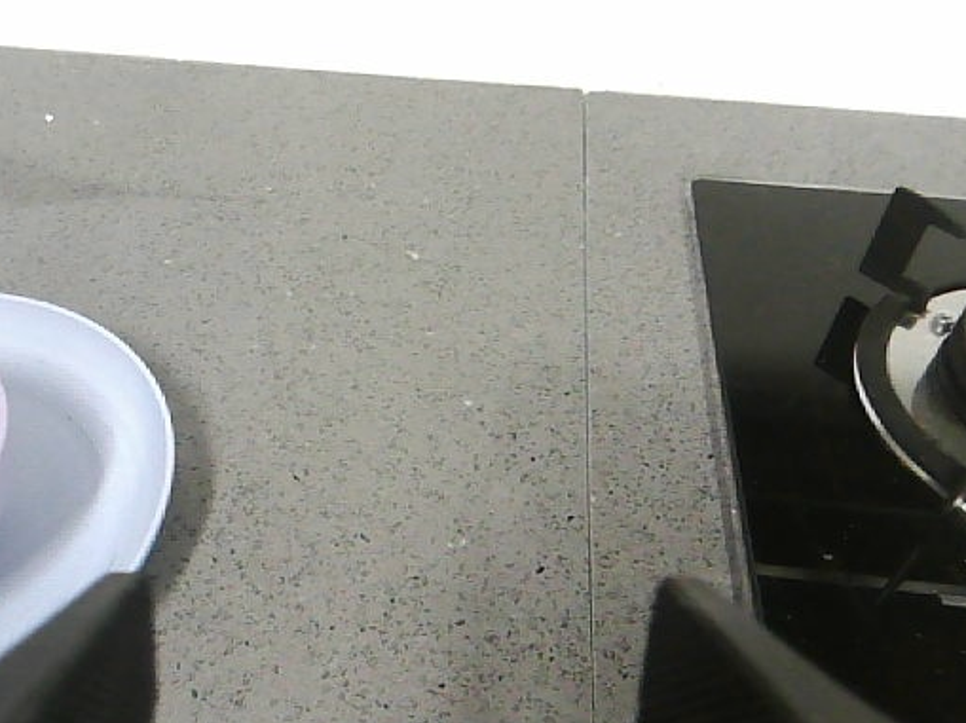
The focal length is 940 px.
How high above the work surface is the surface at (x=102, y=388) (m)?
0.017
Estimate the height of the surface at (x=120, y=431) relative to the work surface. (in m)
0.015
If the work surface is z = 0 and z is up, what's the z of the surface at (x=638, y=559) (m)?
0.000
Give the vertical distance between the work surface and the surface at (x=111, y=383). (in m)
0.021
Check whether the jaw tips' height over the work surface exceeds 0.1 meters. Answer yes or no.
yes
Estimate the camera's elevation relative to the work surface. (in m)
0.307
